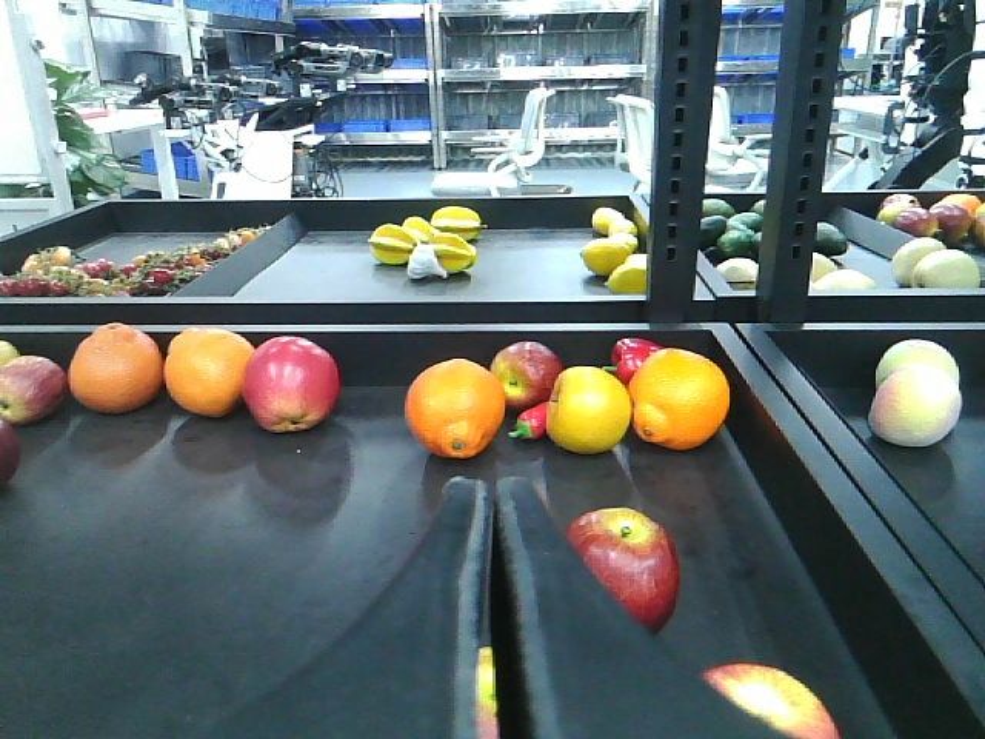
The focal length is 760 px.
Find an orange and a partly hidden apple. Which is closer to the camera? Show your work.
Orange: pixel (456, 399), depth ~ 68.8 cm
Partly hidden apple: pixel (33, 381), depth ~ 80.1 cm
Depths: 68.8 < 80.1
Closer to the camera: orange
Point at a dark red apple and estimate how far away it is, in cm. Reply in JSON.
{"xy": [621, 542], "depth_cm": 46.5}
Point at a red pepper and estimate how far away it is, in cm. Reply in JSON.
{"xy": [531, 422], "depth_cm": 74.0}
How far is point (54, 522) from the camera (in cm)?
63.8
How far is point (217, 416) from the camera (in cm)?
81.1
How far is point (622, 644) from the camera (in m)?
0.071
